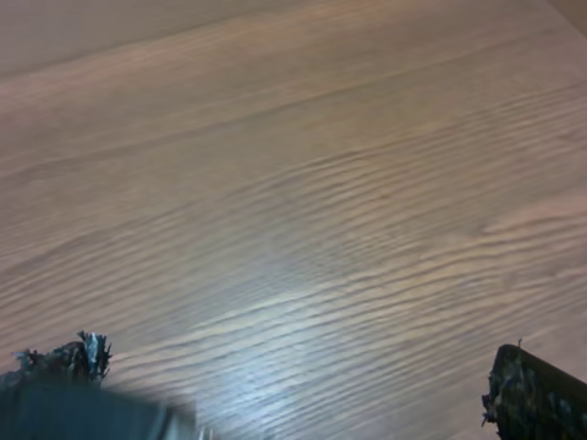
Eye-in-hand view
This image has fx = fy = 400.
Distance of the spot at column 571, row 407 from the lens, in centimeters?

6.8 cm or so.

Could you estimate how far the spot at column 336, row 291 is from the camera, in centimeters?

It's 34.0 cm away.

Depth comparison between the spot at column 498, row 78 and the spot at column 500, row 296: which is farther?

I'd go with the spot at column 498, row 78.

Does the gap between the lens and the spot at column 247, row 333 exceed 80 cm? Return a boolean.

False

